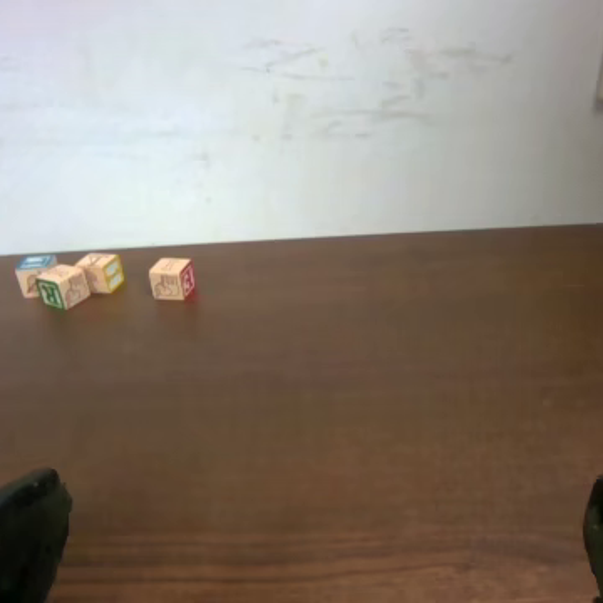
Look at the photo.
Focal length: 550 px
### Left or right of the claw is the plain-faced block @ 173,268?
left

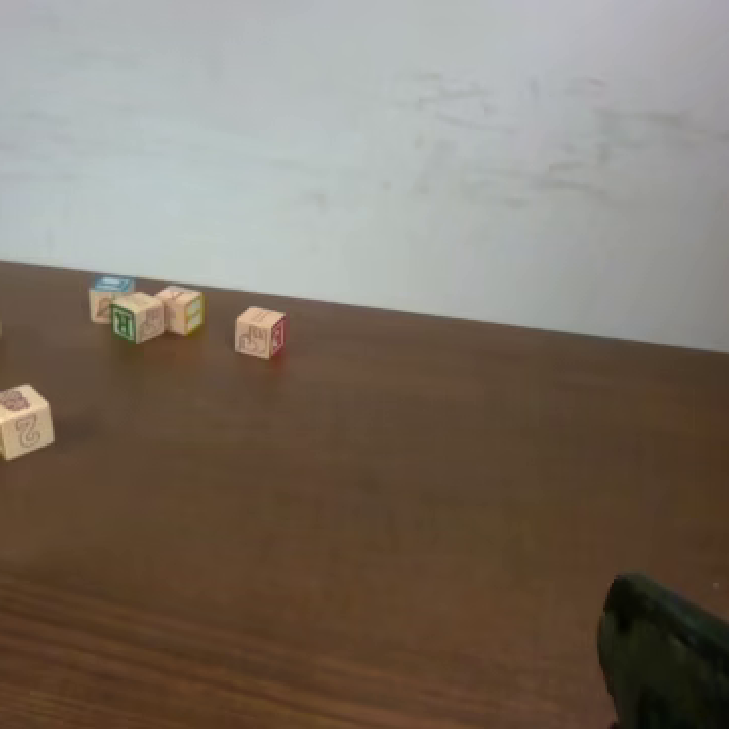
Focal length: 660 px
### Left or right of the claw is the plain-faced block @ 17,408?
left

